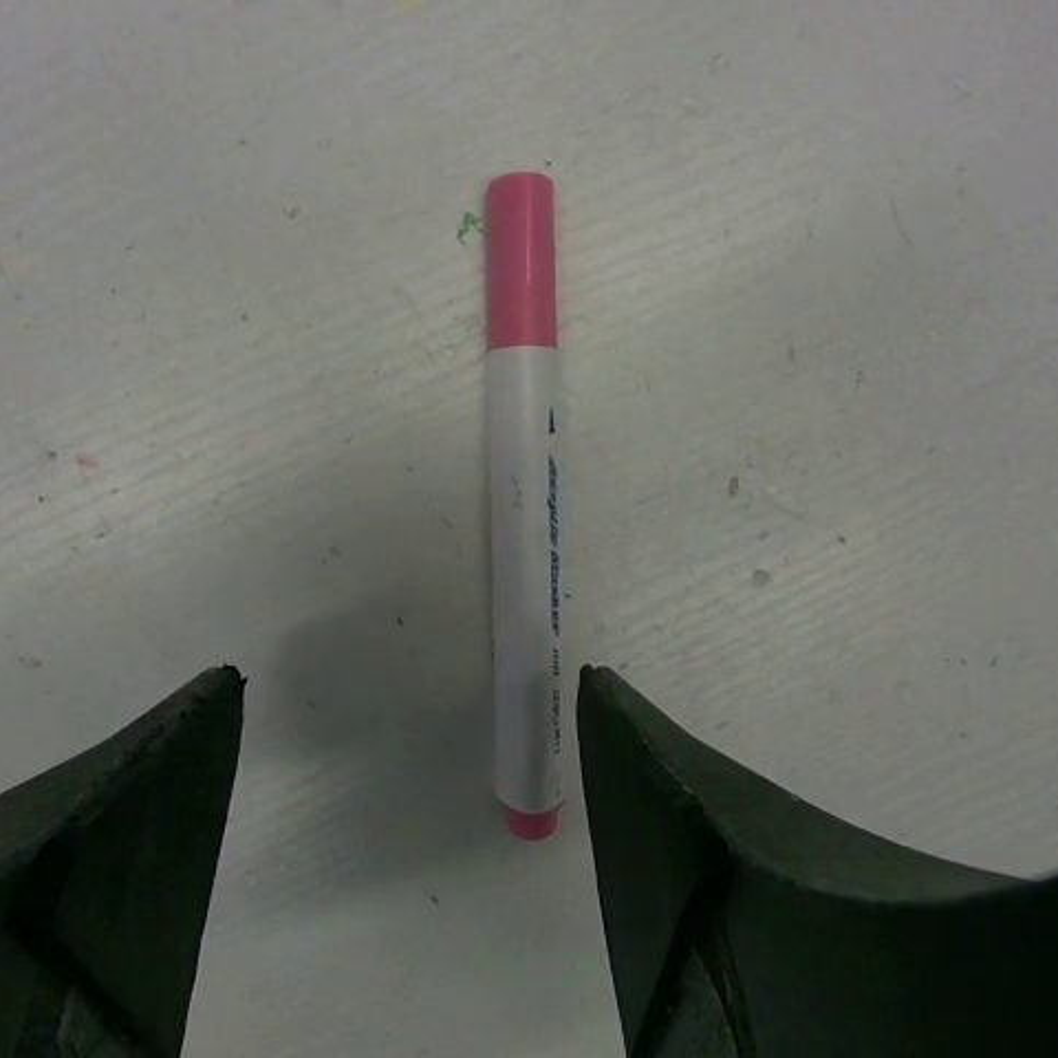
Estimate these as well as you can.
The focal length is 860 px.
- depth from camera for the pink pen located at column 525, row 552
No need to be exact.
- It's 6in away.
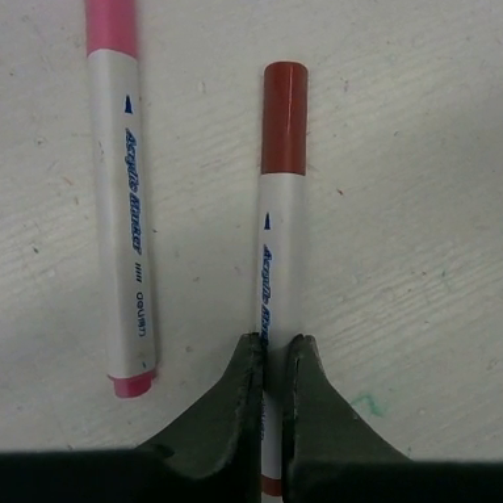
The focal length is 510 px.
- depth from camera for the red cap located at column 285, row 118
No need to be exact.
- It's 5in away.
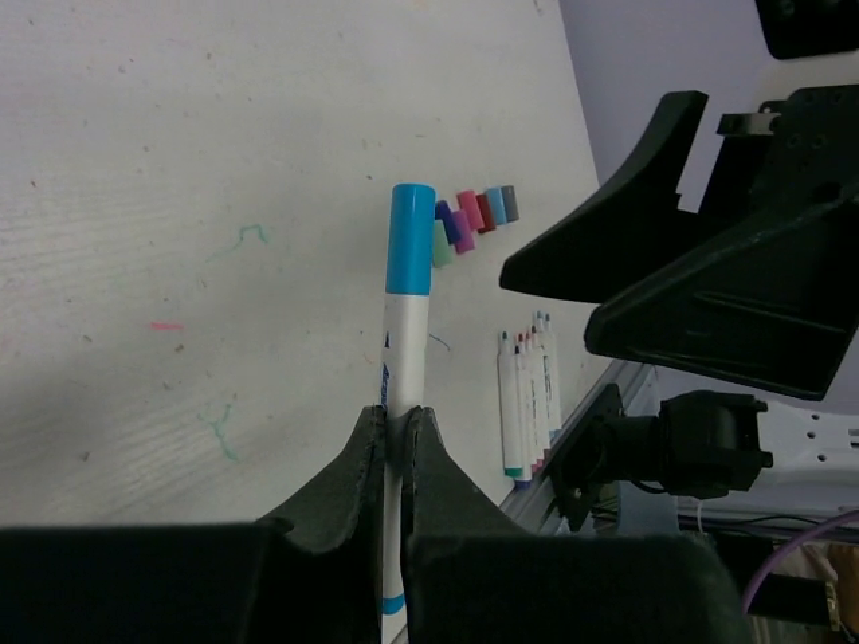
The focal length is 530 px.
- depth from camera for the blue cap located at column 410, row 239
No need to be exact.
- It's 5in away.
